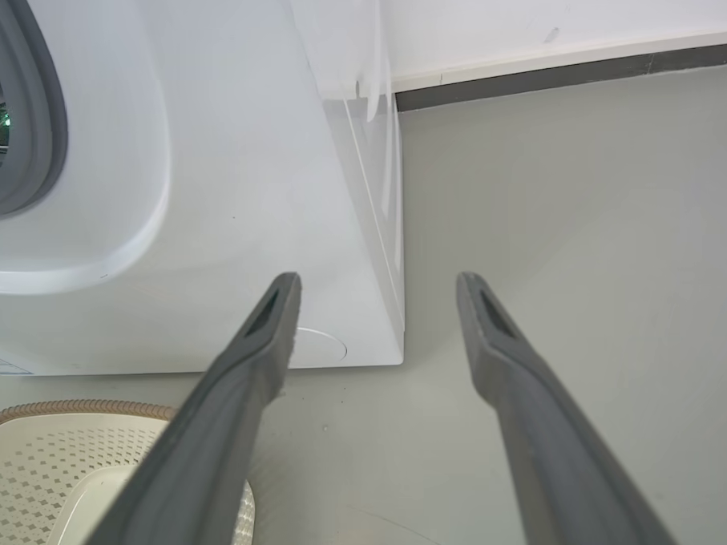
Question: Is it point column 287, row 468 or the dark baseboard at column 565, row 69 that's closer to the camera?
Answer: Should be point column 287, row 468.

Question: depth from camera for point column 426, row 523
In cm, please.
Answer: I'd estimate 39.7 centimeters.

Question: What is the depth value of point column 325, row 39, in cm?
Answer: Maybe 22.4 centimeters.

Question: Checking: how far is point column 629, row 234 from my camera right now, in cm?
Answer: I'd estimate 53.9 centimeters.

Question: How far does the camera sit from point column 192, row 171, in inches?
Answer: 9.5 inches from the camera.

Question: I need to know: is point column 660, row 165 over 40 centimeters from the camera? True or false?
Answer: True

